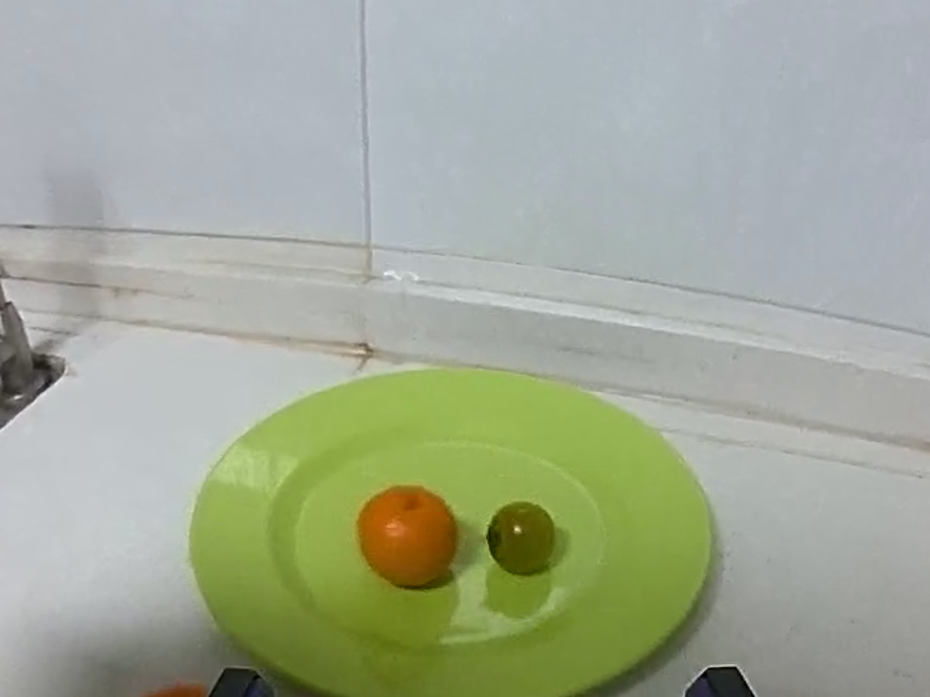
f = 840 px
<question>If the green fruit located at (523, 538) got shoved away from the tap located at (8, 365), would it move to the right from the camera's view?</question>
<answer>Yes.</answer>
<question>Measuring horizontal pixel position from the image's left edge, is the tap located at (8, 365) farther from that edge than the orange located at (410, 538)?</question>
<answer>No.</answer>
<question>Raising the minimum range of a depth filter until one of the tap located at (8, 365) or the orange located at (410, 538) is dropped, which goes first?</question>
<answer>The orange.</answer>
<question>Moving your eyes downward from the top of the picture, which do you hit first: the tap located at (8, 365) or the green fruit located at (523, 538)?</question>
<answer>The tap.</answer>
